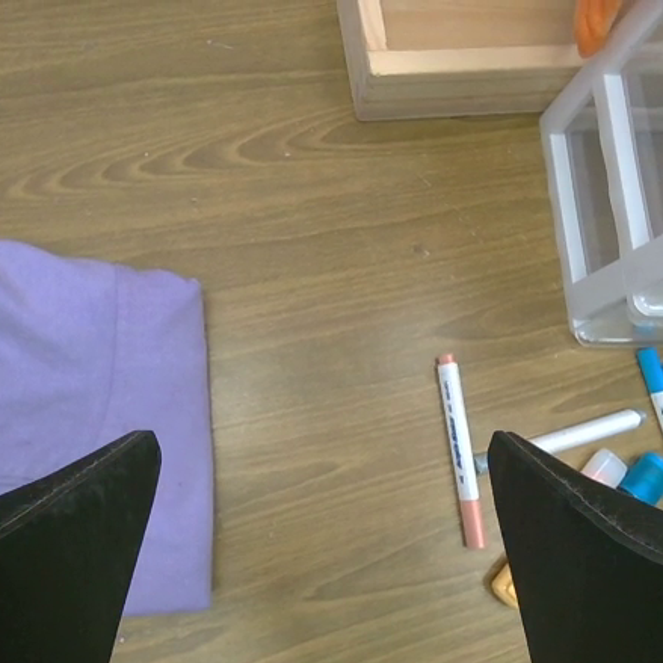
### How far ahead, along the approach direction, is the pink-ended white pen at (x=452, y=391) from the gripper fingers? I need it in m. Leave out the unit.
0.15

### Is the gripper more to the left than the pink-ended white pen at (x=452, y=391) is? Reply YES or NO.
YES

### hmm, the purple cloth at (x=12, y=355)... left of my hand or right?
left

